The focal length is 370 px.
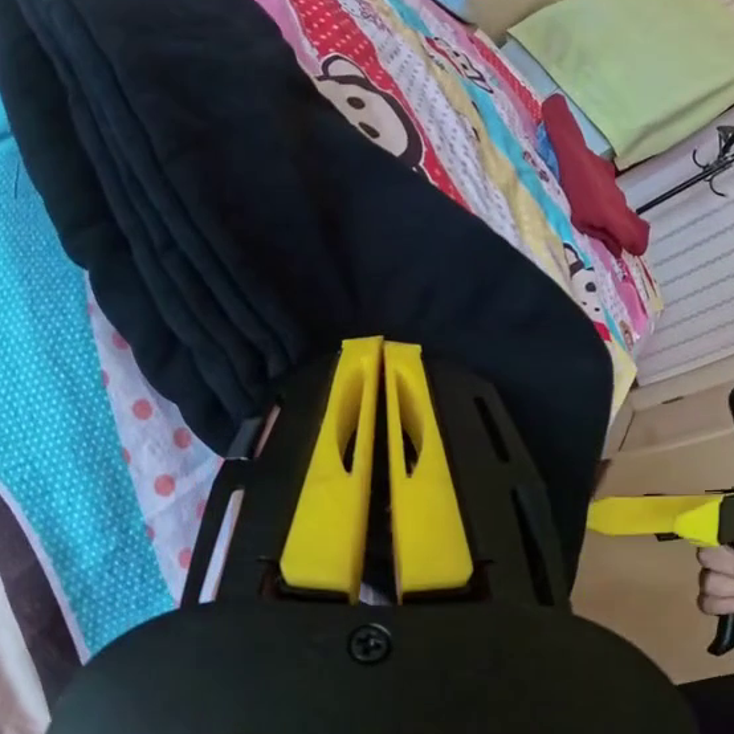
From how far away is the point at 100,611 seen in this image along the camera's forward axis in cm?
11.2

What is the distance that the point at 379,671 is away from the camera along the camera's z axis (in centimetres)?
4.4

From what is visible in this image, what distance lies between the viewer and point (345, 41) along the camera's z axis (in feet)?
1.282

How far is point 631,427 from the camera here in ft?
7.856

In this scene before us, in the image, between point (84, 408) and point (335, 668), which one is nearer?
point (335, 668)

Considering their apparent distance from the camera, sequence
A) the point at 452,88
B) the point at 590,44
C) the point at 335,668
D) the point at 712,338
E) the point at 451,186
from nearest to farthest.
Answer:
the point at 335,668, the point at 451,186, the point at 452,88, the point at 590,44, the point at 712,338

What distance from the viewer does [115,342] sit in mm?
154

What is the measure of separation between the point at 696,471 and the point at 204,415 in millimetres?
1951

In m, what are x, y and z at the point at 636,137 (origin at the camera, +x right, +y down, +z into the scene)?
(1.514, -1.295, 1.517)

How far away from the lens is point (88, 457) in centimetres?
13.3

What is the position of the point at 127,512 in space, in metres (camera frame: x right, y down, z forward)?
(-0.104, 0.063, 0.138)

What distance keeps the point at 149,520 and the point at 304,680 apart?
134 mm

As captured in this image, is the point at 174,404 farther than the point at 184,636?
Yes

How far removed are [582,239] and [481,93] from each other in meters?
0.385

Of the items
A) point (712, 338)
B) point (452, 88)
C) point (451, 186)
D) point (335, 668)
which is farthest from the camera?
point (712, 338)

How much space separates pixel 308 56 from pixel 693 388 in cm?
317.7

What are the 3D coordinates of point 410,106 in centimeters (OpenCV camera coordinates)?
(5.3, -34.0, 41.6)

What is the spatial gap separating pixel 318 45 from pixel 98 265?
0.427 m

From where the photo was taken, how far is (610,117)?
1.538 metres

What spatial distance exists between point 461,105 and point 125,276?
0.640 m

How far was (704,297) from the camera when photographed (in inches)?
78.41

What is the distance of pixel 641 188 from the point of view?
196.6 centimetres

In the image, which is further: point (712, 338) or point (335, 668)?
point (712, 338)
